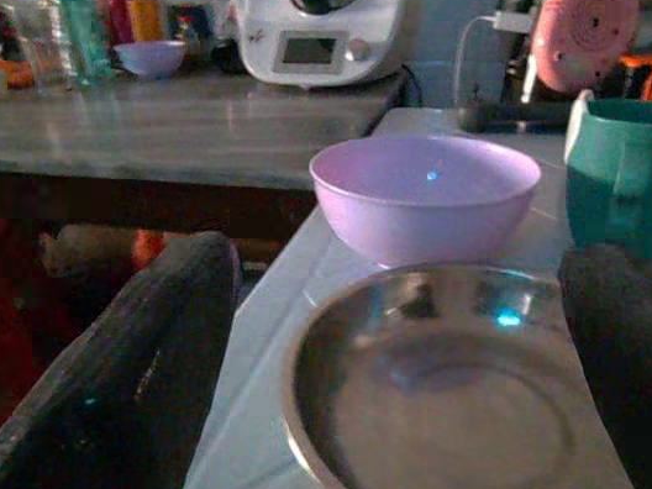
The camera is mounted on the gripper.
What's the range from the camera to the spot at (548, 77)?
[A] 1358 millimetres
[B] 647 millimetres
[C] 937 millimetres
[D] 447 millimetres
B
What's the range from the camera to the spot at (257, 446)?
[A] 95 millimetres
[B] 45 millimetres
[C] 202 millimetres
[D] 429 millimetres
C
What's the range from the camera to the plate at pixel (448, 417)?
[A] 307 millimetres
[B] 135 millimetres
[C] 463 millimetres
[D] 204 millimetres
D
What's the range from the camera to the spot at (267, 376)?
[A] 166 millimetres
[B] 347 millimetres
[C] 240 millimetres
C
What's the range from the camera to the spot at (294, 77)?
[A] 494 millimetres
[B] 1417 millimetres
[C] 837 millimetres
C
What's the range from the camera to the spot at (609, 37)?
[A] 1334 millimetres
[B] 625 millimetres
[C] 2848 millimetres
B
